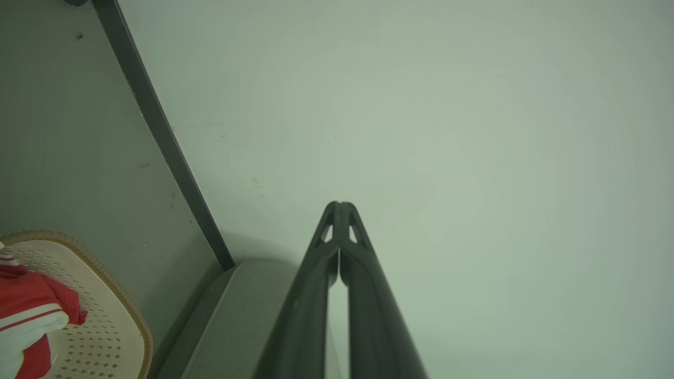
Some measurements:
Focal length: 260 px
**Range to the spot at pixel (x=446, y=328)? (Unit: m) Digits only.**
0.939

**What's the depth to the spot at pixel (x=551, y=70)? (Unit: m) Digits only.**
0.458

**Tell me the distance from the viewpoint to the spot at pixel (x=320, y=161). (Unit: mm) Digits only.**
603

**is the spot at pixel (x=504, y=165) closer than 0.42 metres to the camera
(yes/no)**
no

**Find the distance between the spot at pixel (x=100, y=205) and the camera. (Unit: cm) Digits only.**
46.7

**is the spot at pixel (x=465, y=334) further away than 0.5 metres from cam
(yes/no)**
yes

